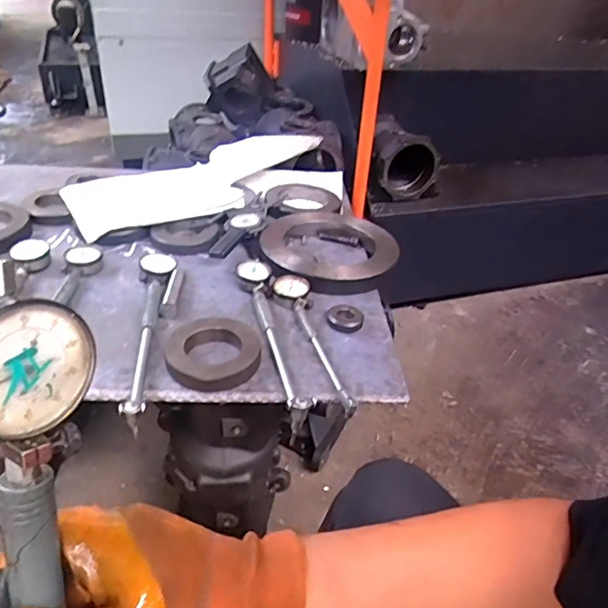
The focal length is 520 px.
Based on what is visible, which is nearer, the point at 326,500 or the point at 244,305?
the point at 244,305

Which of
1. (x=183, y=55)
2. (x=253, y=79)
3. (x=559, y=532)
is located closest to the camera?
(x=559, y=532)

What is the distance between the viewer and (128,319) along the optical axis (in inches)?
28.10

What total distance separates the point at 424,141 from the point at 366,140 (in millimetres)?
154

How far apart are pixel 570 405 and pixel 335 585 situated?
1.242 m

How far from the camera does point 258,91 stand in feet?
4.885

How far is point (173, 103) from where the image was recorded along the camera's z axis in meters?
2.075

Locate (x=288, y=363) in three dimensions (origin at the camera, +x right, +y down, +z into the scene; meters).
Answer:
(-0.021, 0.077, 0.671)

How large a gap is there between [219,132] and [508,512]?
1.283m

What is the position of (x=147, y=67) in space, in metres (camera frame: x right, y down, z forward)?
(-0.597, -0.906, 1.976)

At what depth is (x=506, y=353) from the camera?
147.0 cm

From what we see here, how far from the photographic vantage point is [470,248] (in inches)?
64.55

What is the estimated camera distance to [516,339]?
1.520 meters

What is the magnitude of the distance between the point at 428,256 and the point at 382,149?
0.432 metres

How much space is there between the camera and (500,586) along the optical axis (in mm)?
307

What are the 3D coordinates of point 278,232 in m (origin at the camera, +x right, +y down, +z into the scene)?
(-0.044, -0.124, 0.895)

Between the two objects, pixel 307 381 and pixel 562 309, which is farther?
pixel 562 309

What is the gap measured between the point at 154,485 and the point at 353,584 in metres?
0.898

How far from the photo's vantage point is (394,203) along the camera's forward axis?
56.24 inches

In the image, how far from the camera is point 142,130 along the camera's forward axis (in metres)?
2.097

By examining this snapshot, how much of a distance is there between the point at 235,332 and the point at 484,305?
3.894 ft

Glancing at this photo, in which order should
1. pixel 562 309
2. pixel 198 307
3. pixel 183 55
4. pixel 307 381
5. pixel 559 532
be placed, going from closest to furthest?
pixel 559 532
pixel 307 381
pixel 198 307
pixel 562 309
pixel 183 55

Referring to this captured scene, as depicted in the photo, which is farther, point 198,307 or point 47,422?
point 198,307
